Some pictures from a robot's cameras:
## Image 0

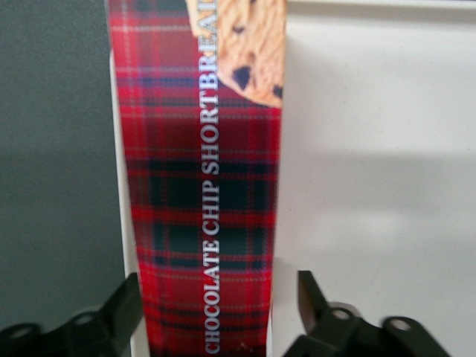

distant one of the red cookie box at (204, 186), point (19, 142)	point (19, 142)
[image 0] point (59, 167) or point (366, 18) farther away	point (59, 167)
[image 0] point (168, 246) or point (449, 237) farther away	point (449, 237)
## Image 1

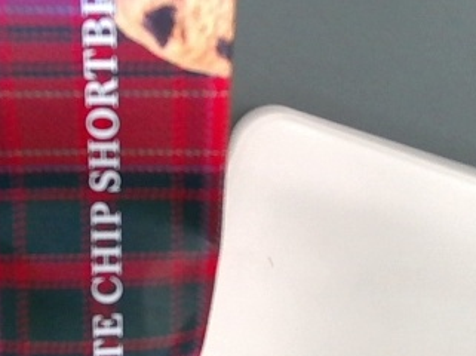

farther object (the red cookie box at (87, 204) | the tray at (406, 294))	tray
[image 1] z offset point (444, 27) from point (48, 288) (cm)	38.3
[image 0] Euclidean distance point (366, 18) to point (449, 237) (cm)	12.7
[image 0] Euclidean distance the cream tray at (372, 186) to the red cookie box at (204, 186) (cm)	10.9
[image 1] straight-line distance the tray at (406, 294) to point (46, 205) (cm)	48.8
